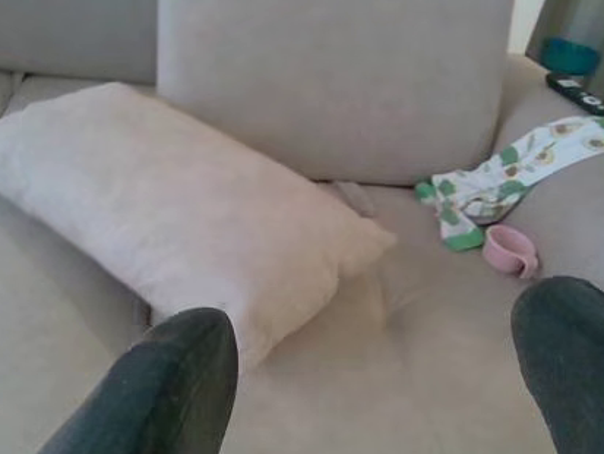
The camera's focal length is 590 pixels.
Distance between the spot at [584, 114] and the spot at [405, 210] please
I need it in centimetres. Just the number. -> 35.2
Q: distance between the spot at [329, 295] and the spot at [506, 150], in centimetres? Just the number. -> 49.4
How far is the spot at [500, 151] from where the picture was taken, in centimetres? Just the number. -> 102.5
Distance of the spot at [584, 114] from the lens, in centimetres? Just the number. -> 100.1
